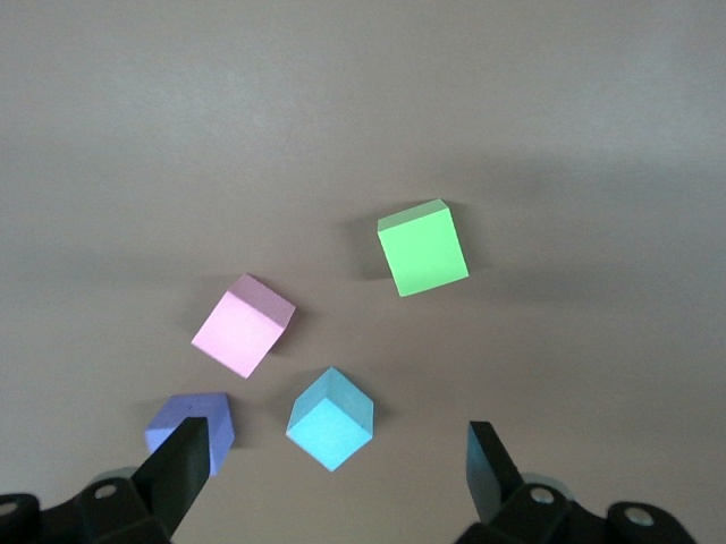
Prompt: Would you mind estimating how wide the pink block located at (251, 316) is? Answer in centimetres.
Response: about 5.9 centimetres

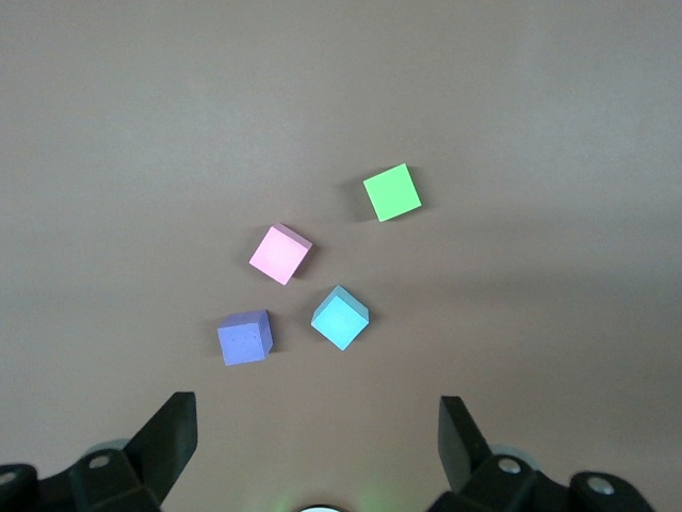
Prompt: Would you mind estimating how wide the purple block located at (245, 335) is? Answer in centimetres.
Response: about 7.6 centimetres

